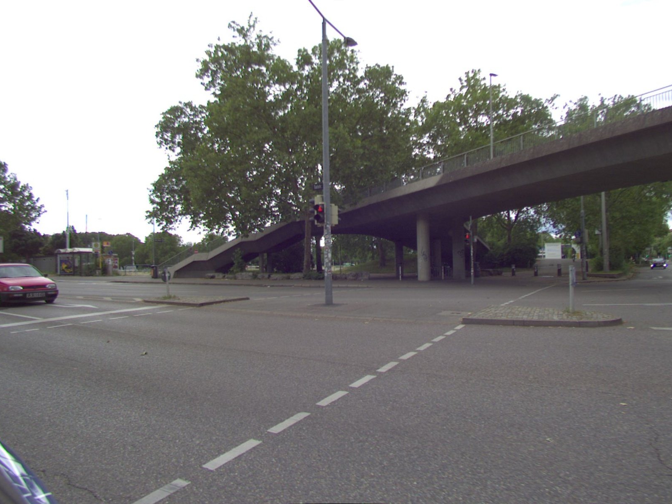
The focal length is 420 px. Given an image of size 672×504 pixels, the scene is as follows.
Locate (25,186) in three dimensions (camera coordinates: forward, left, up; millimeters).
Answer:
(54851, 40239, 8241)

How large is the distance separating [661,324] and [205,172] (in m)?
24.5

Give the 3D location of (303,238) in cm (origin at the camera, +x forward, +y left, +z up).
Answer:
(3598, 274, 112)

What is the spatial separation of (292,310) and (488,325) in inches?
209

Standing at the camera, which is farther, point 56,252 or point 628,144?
point 56,252

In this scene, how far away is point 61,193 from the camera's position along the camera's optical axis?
44.9 metres

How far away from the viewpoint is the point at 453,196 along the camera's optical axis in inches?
911

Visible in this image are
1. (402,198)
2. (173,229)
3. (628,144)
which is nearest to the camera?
(628,144)

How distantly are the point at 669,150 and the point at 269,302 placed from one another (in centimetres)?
1561

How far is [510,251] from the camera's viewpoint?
49374 millimetres

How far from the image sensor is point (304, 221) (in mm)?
31774

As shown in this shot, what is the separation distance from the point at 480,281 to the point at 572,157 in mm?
11417

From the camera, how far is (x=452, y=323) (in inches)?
350

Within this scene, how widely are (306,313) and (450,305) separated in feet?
14.2

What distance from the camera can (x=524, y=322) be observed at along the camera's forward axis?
8329 mm

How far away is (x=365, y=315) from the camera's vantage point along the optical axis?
1028cm

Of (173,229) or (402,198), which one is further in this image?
(173,229)

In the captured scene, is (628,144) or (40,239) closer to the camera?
(628,144)

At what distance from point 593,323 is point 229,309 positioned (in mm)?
9175

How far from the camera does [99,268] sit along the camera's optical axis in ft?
137

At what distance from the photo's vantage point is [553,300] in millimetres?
13758

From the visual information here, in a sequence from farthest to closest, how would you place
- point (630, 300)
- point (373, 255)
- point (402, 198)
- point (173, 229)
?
point (373, 255) → point (173, 229) → point (402, 198) → point (630, 300)

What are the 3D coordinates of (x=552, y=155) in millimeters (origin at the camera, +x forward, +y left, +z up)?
(18166, -9495, 4087)
